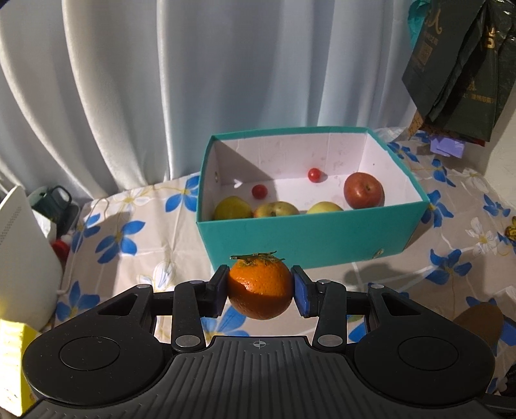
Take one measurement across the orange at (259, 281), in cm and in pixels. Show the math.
Physical span: about 3.9 cm
Edge pixels: (257, 253), (262, 320)
Span in pixels = sqrt((262 - 257)^2 + (320 - 253)^2) = 67 px
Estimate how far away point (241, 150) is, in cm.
41.0
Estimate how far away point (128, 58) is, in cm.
28.9
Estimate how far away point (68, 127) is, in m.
0.337
